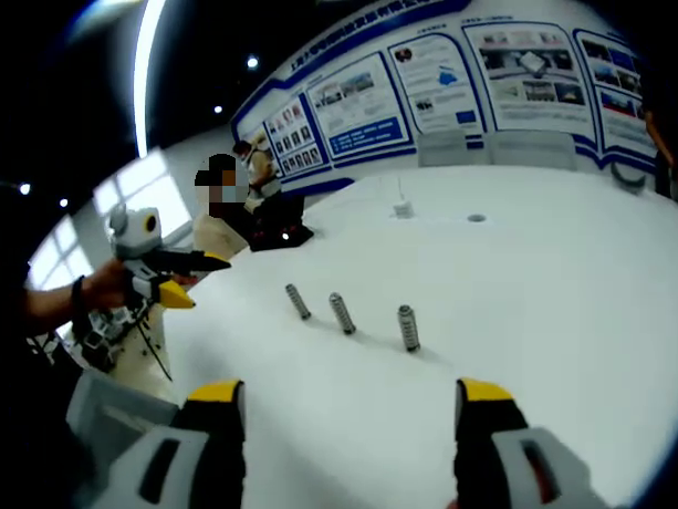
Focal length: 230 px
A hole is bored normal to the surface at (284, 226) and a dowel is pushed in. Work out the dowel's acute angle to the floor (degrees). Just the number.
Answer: 38
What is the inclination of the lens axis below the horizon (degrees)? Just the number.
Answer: 25
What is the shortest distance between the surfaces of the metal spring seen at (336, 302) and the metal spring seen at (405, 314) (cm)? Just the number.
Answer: 7
